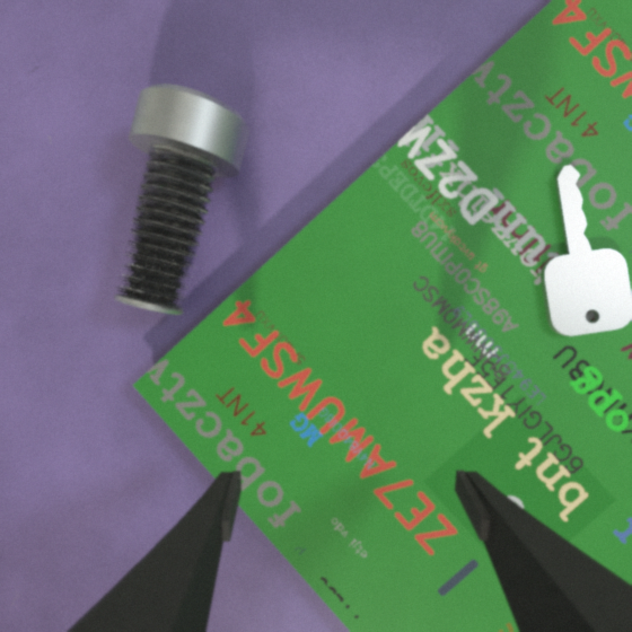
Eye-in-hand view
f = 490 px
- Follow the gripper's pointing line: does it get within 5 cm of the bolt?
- Nope.
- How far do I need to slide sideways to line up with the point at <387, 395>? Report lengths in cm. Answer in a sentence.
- The left/right gap between the gripper fingers and the point at <387, 395> measures 1.3 cm right.
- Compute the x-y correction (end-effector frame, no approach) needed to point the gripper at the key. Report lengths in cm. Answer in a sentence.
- Aligning the claw with the key in the gripper's frame takes 6.7 cm right and 4.4 cm up.
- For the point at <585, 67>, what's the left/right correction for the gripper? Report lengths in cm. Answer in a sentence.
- The side offset from the fingertips to the point at <585, 67> works out to 6.9 cm right.
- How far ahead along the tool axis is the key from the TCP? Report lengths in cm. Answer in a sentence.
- In the pointing direction, the distance still to close between the jaws and the key is 3.0 cm.
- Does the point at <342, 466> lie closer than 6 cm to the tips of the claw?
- Yep.
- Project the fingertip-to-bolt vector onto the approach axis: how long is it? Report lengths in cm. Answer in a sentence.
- Projected onto the approach axis, the distance from the fingertips to the bolt comes to 3.3 cm.
